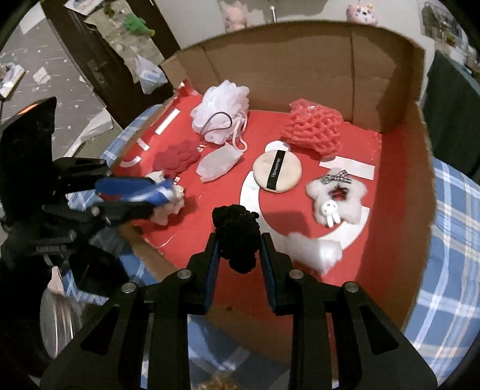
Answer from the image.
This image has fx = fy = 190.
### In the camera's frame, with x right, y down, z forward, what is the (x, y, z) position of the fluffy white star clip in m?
(0.090, 0.005, 0.154)

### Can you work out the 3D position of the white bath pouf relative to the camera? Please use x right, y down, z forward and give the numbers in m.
(-0.022, -0.107, 0.217)

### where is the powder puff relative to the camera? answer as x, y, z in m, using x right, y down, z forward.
(0.041, -0.018, 0.189)

